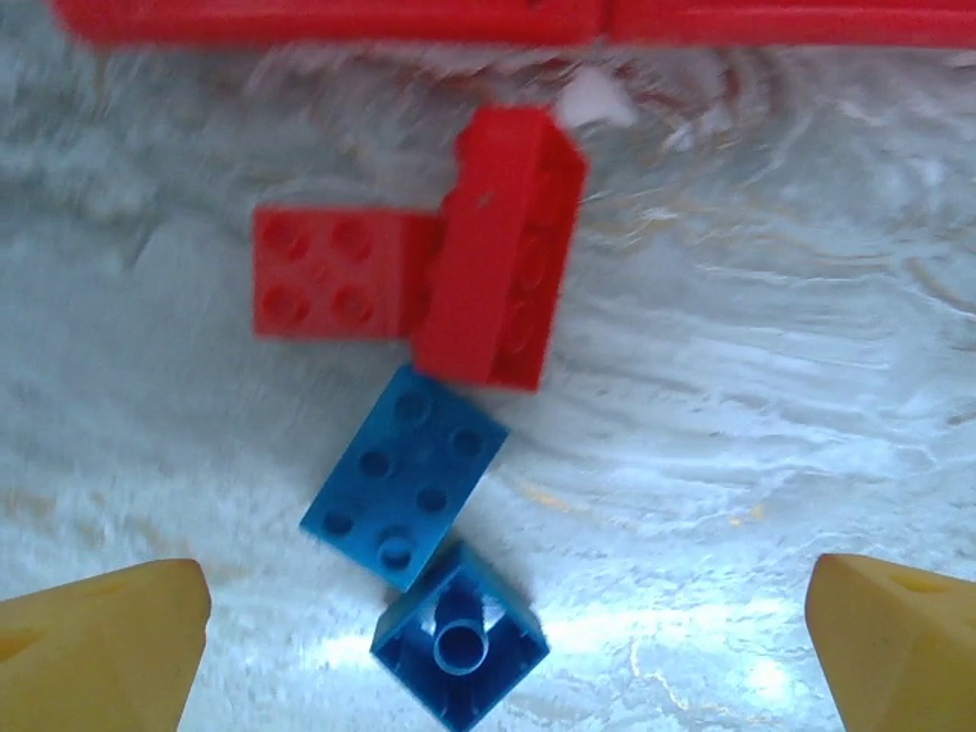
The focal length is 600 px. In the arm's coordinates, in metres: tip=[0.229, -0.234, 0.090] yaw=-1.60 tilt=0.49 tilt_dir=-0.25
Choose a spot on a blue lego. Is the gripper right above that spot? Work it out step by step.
Blue lego: pixel (421, 450)
Where the gripper would land: (473, 499)
Gap right in the picture: about -0.013 m
Gap up in the picture: about 0.017 m
Picture right, in the arm's axes = (cos(yaw), sin(yaw)) = (cos(-1.60), sin(-1.60)) = (-0.029, -1.000)
Picture up, in the arm's axes = (-sin(yaw), cos(yaw)) = (1.000, -0.029)
Move = gap right * picture right + gap up * picture up = -0.013 * (-0.029, -1.000) + 0.017 * (1.000, -0.029) = (0.017, 0.013) m
New position = tip + move = (0.229, -0.234) + (0.017, 0.013) = (0.246, -0.221) m
Distance to move = sqrt(0.017^2 + 0.013^2) = 0.021 m
Lined up (within 0.02 m)? 0.021 >= 0.02, so no
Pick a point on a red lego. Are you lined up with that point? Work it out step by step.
Red lego: pixel (510, 212)
Where the gripper would land: (473, 499)
Gap right in the picture: about 0.006 m
Gap up in the picture: about 0.071 m
Picture right, in the arm's axes = (cos(yaw), sin(yaw)) = (cos(-1.60), sin(-1.60)) = (-0.029, -1.000)
Picture up, in the arm's axes = (-sin(yaw), cos(yaw)) = (1.000, -0.029)
Move = gap right * picture right + gap up * picture up = 0.006 * (-0.029, -1.000) + 0.071 * (1.000, -0.029) = (0.071, -0.008) m
New position = tip + move = (0.229, -0.234) + (0.071, -0.008) = (0.300, -0.242) m
Distance to move = sqrt(0.071^2 + (-0.008)^2) = 0.071 m
Lined up (within 0.02 m)? 0.071 >= 0.02, so no
